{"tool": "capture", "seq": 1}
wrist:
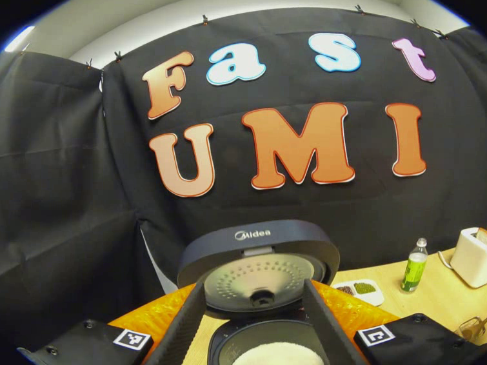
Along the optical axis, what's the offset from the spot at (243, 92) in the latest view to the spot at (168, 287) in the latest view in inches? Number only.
11.2
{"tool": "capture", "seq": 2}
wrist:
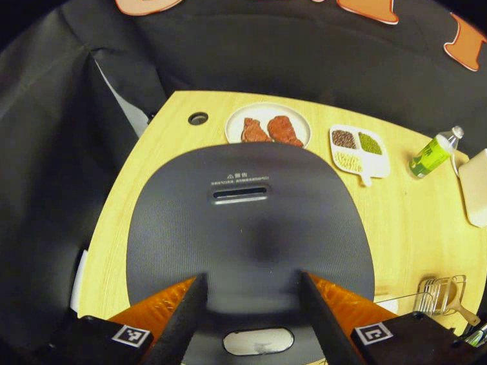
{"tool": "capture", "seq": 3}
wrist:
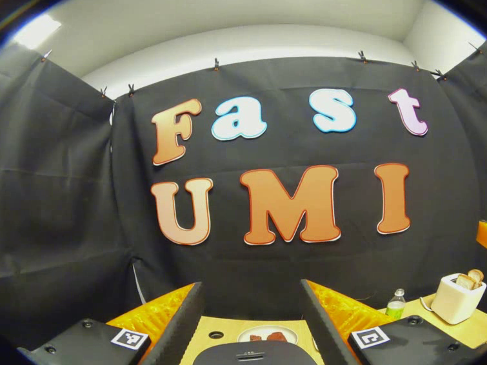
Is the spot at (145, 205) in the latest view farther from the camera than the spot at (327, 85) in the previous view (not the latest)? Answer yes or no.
yes
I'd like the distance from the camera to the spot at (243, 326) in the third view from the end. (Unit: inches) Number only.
11.6
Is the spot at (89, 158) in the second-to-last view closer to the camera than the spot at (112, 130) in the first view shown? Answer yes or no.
yes
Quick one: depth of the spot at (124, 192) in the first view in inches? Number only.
35.5
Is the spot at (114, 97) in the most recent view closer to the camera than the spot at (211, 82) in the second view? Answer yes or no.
no
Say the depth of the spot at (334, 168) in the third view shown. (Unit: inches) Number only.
28.0
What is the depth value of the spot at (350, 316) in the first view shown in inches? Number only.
3.0
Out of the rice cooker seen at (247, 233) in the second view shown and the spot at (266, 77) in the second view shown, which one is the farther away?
spot at (266, 77) in the second view shown
